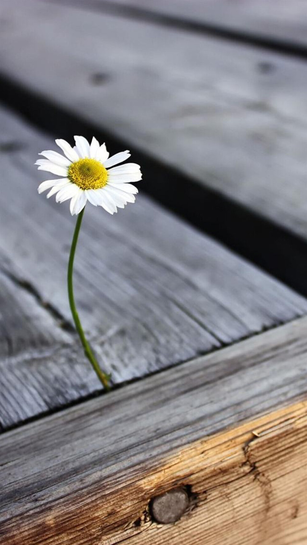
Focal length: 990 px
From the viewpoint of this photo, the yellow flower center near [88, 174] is 36.5 cm away.
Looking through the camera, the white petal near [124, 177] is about 36.8 cm away.
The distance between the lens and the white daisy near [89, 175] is 36.6 cm.
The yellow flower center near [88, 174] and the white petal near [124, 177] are 1.4 cm apart.
